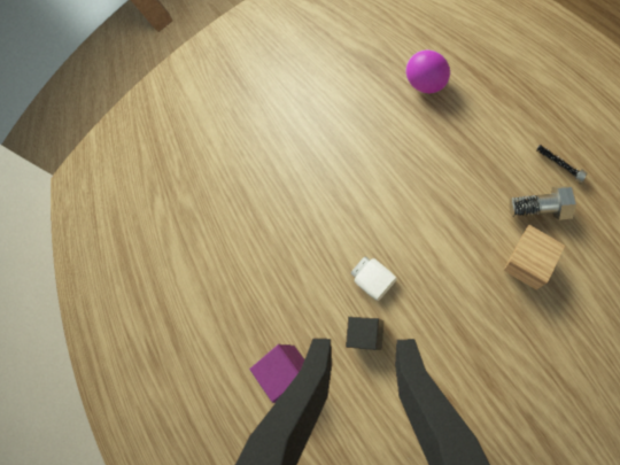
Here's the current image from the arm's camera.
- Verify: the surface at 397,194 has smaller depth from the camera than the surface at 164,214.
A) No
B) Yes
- B
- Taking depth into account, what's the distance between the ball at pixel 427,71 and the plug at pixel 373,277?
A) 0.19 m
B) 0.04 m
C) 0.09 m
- A
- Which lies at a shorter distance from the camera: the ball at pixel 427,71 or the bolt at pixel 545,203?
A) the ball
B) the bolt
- B
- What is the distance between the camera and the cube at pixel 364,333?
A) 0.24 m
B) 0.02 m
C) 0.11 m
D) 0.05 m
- A
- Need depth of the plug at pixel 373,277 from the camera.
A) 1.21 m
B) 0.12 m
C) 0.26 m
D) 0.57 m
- C
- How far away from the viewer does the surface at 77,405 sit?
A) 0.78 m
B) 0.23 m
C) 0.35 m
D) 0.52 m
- C
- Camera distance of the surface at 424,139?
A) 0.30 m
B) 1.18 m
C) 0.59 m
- A
